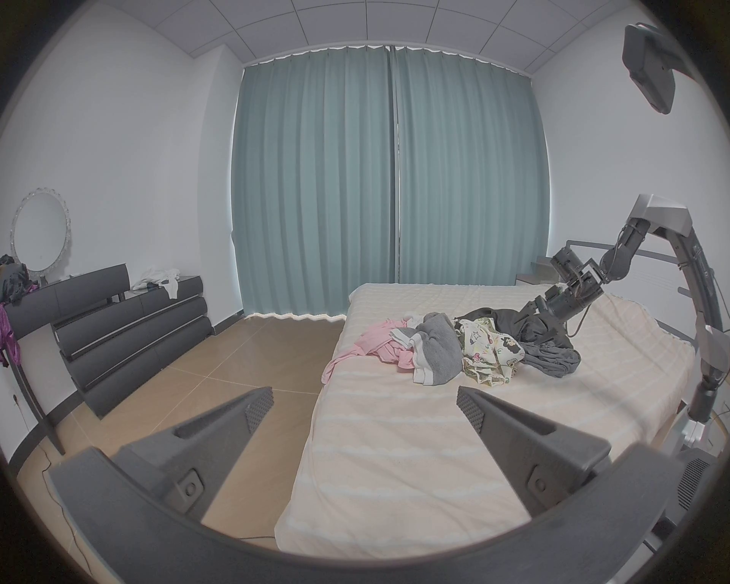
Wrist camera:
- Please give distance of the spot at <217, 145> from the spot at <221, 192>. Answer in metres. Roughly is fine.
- around 0.5 m
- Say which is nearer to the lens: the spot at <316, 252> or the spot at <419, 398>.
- the spot at <419, 398>
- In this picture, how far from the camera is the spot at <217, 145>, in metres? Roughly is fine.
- around 1.3 m
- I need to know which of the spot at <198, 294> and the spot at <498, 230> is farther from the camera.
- the spot at <498, 230>
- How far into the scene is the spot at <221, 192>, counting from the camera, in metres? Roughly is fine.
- around 1.5 m
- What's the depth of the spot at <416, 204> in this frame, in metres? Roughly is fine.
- around 1.6 m
